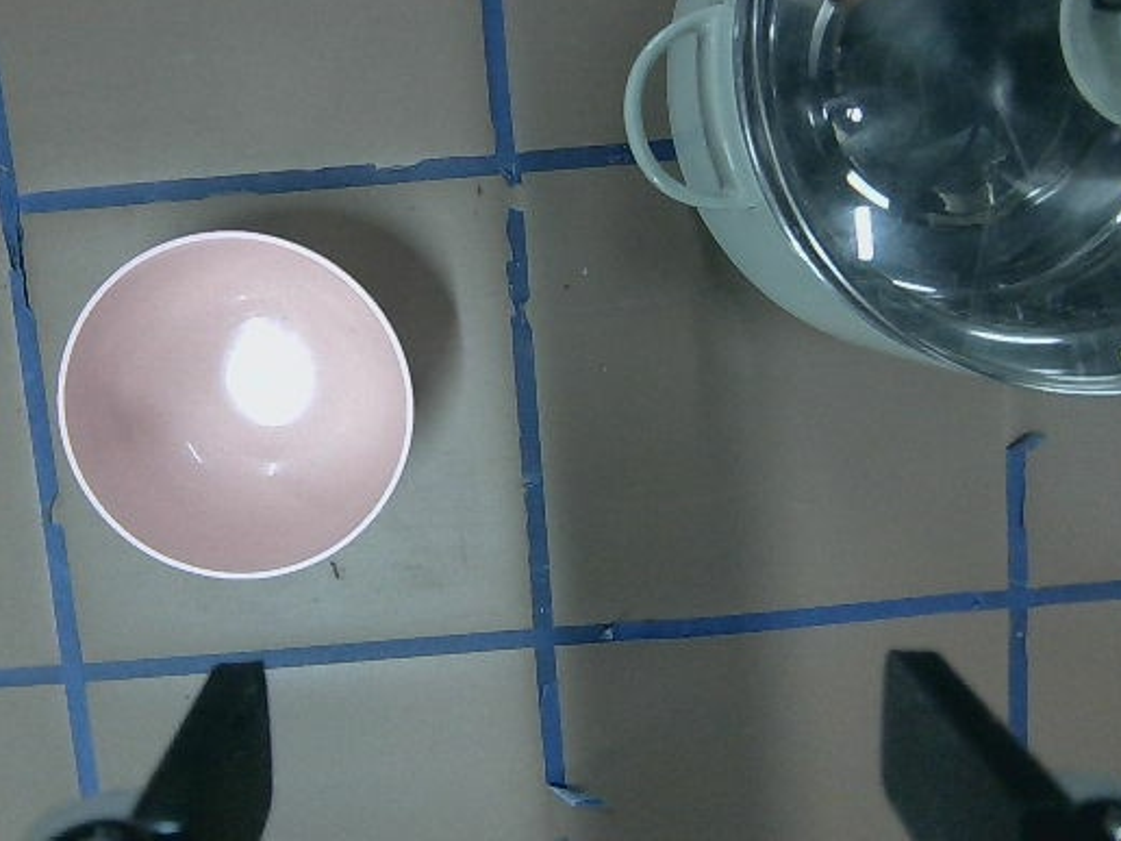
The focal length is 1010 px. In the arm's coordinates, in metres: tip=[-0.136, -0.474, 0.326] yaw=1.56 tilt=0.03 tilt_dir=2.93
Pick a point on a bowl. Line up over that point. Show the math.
Bowl: pixel (235, 383)
Spot straight below the gripper: (517, 382)
Gap right in the image: about -0.134 m
Gap up in the image: about 0.003 m
Image right, in the arm's axes = (cos(yaw), sin(yaw)) = (cos(1.56), sin(1.56)) = (0.011, 1.000)
Image up, in the arm's axes = (-sin(yaw), cos(yaw)) = (-1.000, 0.011)
Move = gap right * image right + gap up * image up = -0.134 * (0.011, 1.000) + 0.003 * (-1.000, 0.011) = (-0.004, -0.134) m
Goal = tip + move = (-0.136, -0.474) + (-0.004, -0.134) = (-0.140, -0.608) m
Distance to move = sqrt((-0.004)^2 + (-0.134)^2) = 0.134 m
Lined up to begin with (within 0.02 m)? 0.134 >= 0.02, so no
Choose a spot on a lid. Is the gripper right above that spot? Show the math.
Lid: pixel (959, 114)
Spot straight below the gripper: (517, 382)
Gap right in the image: about 0.190 m
Gap up in the image: about 0.119 m
Image right, in the arm's axes = (cos(yaw), sin(yaw)) = (cos(1.56), sin(1.56)) = (0.011, 1.000)
Image up, in the arm's axes = (-sin(yaw), cos(yaw)) = (-1.000, 0.011)
Move = gap right * image right + gap up * image up = 0.190 * (0.011, 1.000) + 0.119 * (-1.000, 0.011) = (-0.117, 0.191) m
Goal = tip + move = (-0.136, -0.474) + (-0.117, 0.191) = (-0.253, -0.283) m
Distance to move = sqrt((-0.117)^2 + 0.191^2) = 0.224 m
Lined up (within 0.02 m)? 0.224 >= 0.02, so no
